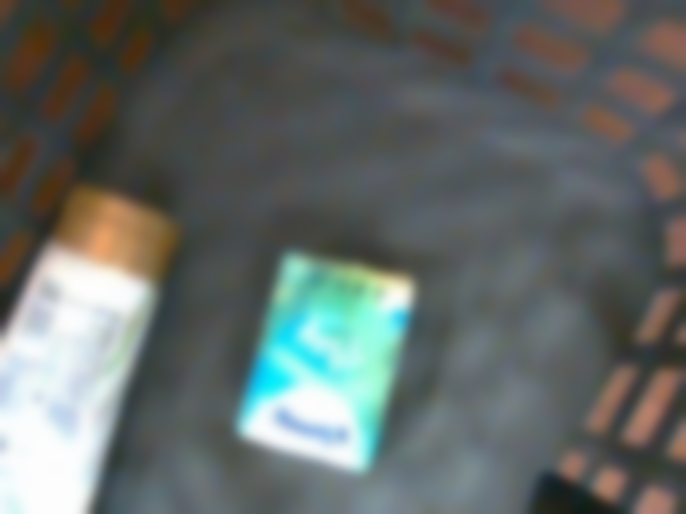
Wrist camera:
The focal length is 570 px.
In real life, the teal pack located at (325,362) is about 3.0 inches long.
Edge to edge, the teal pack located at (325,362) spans 2.1 inches.
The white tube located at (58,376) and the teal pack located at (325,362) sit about 4.2 inches from each other.
